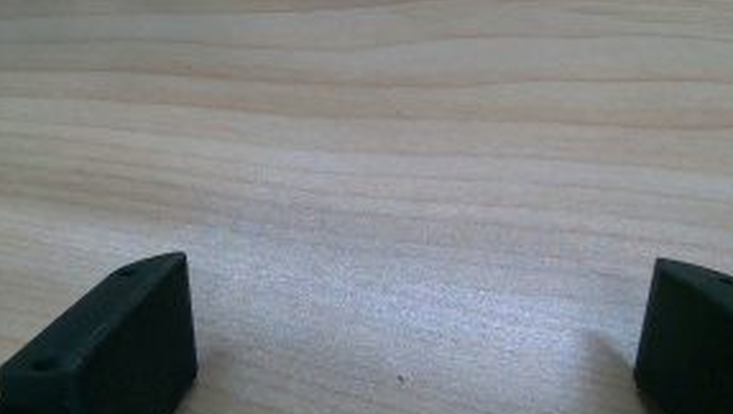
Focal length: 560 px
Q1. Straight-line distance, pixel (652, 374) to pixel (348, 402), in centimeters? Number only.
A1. 6.0

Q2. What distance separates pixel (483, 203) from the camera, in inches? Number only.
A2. 5.5

